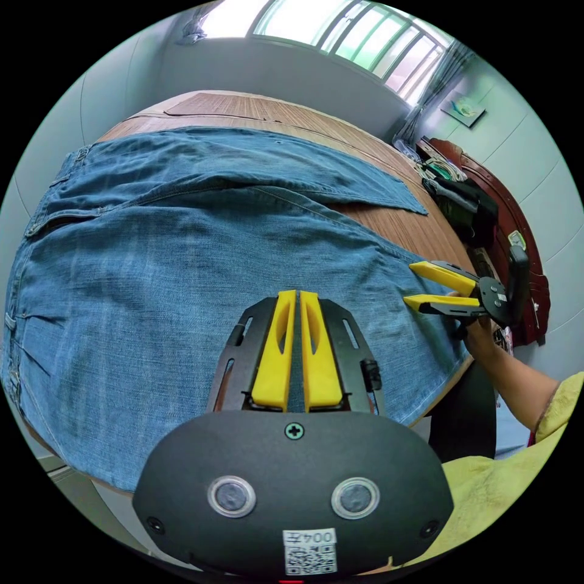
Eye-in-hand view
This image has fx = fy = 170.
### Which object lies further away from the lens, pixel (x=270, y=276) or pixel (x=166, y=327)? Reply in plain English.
Probably pixel (x=270, y=276).

